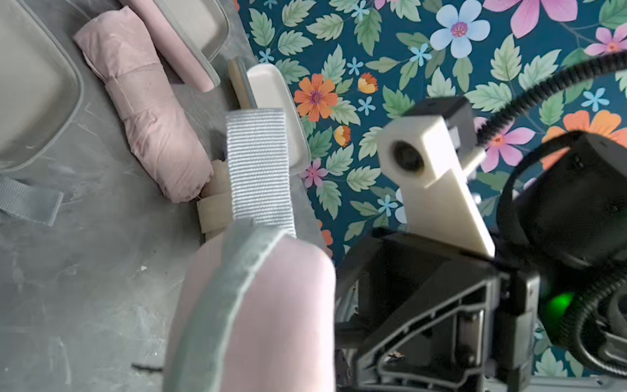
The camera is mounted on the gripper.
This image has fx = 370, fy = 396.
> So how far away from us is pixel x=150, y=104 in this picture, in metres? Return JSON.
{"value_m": 0.284}
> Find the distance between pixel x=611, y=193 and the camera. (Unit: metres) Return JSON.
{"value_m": 0.222}
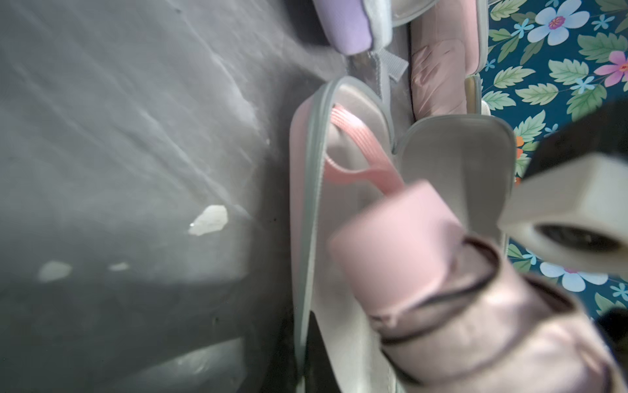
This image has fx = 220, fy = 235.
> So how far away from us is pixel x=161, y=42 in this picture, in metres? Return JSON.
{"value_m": 0.063}
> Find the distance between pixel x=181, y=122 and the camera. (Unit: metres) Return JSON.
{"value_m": 0.066}
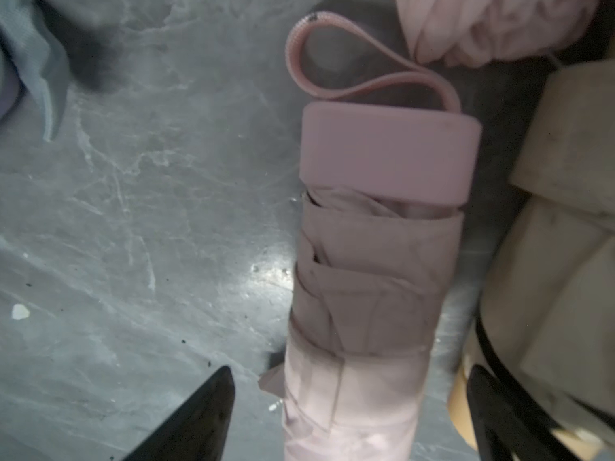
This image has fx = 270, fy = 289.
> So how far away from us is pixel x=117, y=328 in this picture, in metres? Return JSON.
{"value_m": 0.165}
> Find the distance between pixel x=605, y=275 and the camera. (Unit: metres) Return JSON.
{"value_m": 0.056}
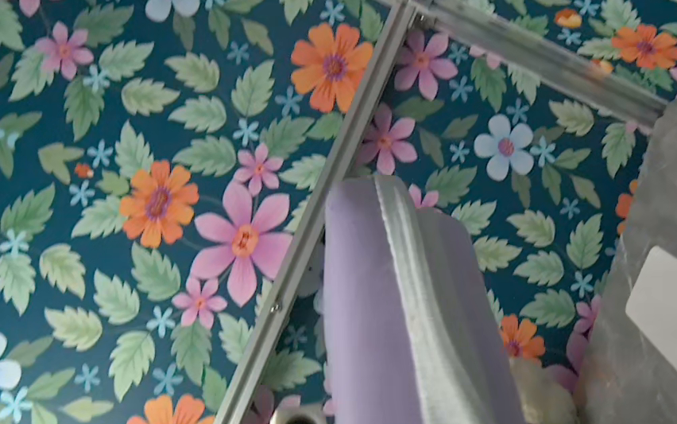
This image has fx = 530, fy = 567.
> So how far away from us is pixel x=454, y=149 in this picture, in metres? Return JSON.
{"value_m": 0.735}
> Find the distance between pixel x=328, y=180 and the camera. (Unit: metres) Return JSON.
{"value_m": 0.724}
